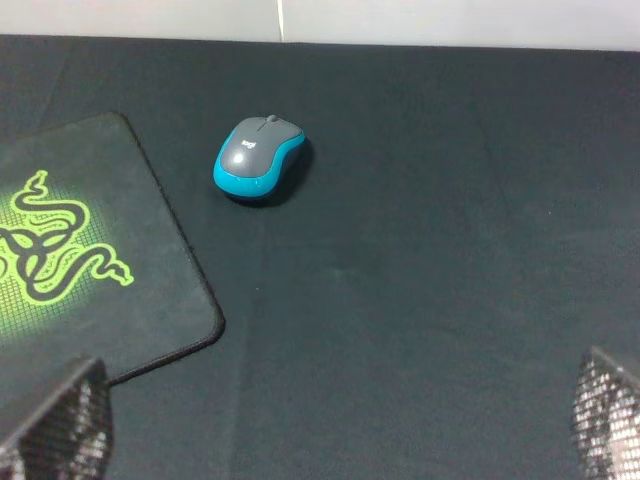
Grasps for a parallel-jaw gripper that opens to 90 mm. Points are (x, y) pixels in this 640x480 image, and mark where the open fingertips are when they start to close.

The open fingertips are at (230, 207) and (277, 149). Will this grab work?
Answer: No

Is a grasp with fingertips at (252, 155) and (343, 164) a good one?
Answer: No

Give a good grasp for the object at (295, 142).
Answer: [[212, 156], [303, 185]]

